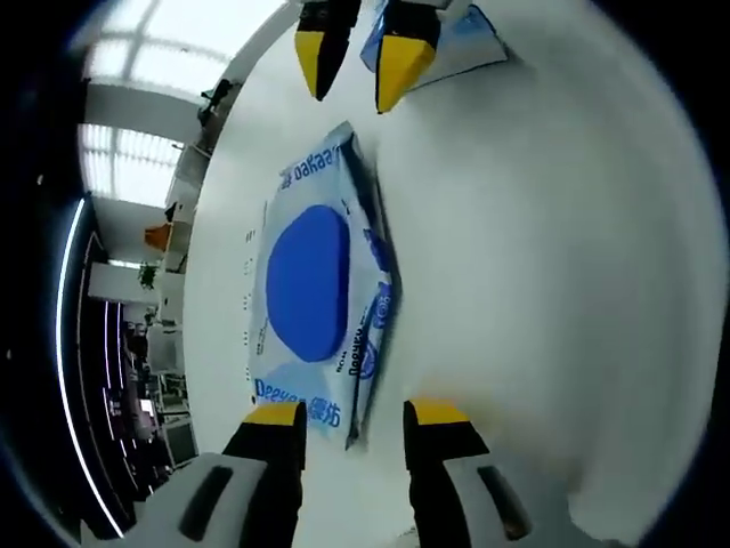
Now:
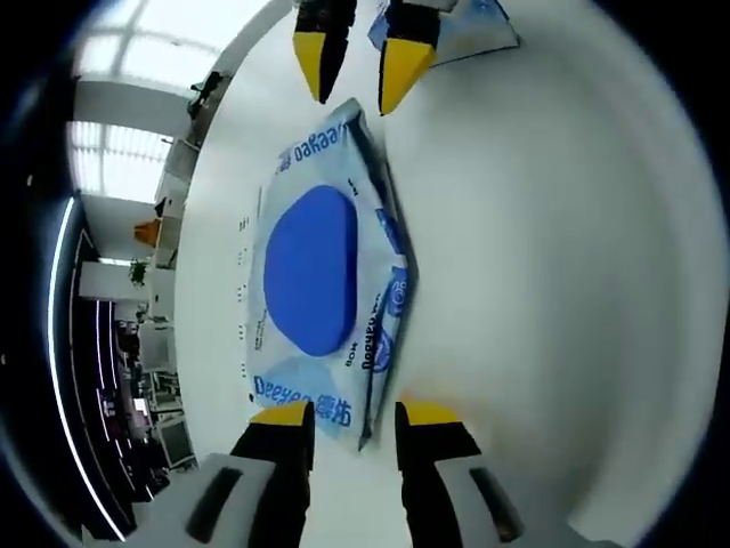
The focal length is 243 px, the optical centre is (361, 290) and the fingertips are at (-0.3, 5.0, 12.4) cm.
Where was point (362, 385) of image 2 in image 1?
[350, 390]
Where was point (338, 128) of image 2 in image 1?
[332, 150]
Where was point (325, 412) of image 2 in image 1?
[317, 414]
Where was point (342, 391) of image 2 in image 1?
[333, 394]
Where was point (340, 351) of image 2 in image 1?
[332, 358]
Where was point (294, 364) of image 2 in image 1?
[291, 369]
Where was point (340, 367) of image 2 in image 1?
[331, 372]
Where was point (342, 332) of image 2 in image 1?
[334, 341]
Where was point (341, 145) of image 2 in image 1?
[335, 167]
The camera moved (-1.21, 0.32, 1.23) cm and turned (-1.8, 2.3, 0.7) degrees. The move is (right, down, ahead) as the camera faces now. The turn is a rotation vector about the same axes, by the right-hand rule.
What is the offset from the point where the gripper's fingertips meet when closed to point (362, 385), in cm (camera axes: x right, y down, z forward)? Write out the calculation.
In image 1: (350, 390)
Lens distortion: small
Without the rotation = (350, 390) rotated by (1.8, -2.3, -0.7) degrees = (342, 382)
Disparity in x = 342 - 362 = -20 px
Pixels from centre = 342 - 361 = -19 px
Depth = (focal length * move right - pixels from centre * move ahead) / disparity = (243 * (-1.21) - (-19) * 1.23) / (-20) = (-294.03 - (-23.37)) / (-20) = -270.66 / (-20) = 13.5 cm
Right of the camera: about 0.1 cm
Down from the camera: about 5.6 cm
From the fingertips = (right, down, depth) - fingertips = (0.1, 5.6, 13.5) - (-0.3, 5.0, 12.4) = (0.4, 0.6, 1.1) cm
If I closed now, would that point be between the fingertips? maybe
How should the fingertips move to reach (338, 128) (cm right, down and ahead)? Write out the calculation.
In image 1: (332, 150)
Lens distortion: large, but it mostly cancels out here
Without the rotation = (332, 150) rotated by (1.8, -2.3, -0.7) degrees = (320, 139)
Disparity in x = 320 - 338 = -18 px
Pixels from centre = 320 - 361 = -41 px
Depth = (focal length * move right - pixels from centre * move ahead) / disparity = (243 * (-1.21) - (-41) * 1.23) / (-18) = (-294.03 - (-50.43)) / (-18) = -243.6 / (-18) = 13.5 cm
Right of the camera: about -1.6 cm
Down from the camera: about -10.7 cm
From the fingertips = (right, down, depth) - fingertips = (-1.6, -10.7, 13.5) - (-0.3, 5.0, 12.4) = (-1.3, -15.7, 1.1) cm
If I closed now, would that point be between the fingertips? no
